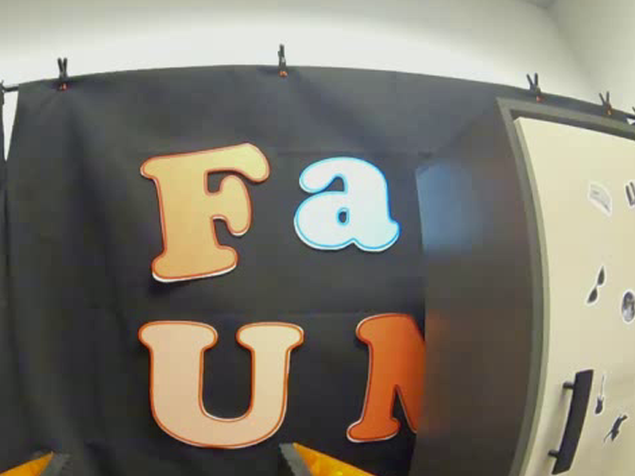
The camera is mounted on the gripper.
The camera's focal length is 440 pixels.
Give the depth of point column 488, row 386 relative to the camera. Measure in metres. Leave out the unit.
0.541
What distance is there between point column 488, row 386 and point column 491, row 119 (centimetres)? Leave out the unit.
40.1
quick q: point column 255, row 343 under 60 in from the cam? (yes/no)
Yes.
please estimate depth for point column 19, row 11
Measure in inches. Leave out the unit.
50.4
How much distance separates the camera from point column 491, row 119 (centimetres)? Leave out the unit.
55.1
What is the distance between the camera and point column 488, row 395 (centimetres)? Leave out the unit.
53.6
